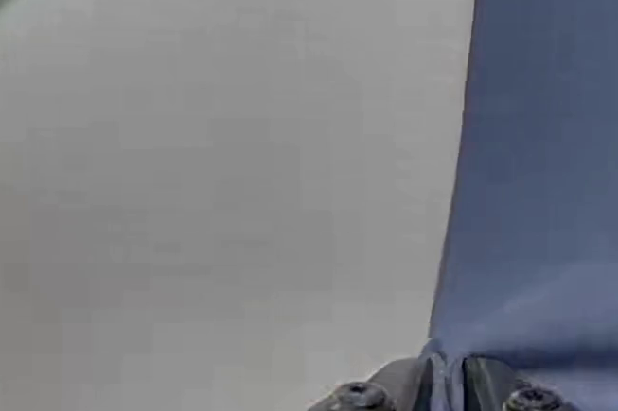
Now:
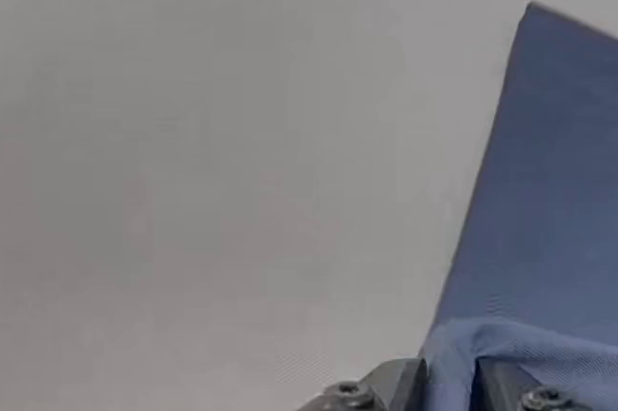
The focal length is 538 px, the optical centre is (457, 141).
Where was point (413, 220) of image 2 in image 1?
[451, 5]
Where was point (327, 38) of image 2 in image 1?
out of view
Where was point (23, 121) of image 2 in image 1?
[194, 25]
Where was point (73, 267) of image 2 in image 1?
[261, 69]
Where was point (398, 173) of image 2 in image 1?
out of view
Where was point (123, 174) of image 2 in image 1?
[276, 26]
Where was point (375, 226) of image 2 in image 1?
[430, 12]
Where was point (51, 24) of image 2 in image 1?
out of view
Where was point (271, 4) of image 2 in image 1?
out of view
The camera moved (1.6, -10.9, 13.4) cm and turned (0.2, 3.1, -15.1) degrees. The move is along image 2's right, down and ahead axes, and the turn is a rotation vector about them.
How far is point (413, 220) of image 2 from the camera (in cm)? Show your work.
Same point in image 1: (451, 5)
Lens distortion: small
Without the rotation = (451, 5) rotated by (-0.2, -3.1, 15.1) degrees = (458, 6)
Disparity in y = 6 − 220 = -214 px
Pixels from centre = 6 − 141 = -135 px
Depth = (focal length × move down − pixels from centre × move ahead) / disparity = (538 × (-10.9) − (-135) × 13.4) / (-214) = (-5864.2 − (-1809)) / (-214) = -4055.2 / (-214) = 18.9 cm
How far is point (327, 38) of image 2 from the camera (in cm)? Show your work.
Same point in image 1: out of view, so can't triangulate
Depth by eye ≈ 23.7 cm
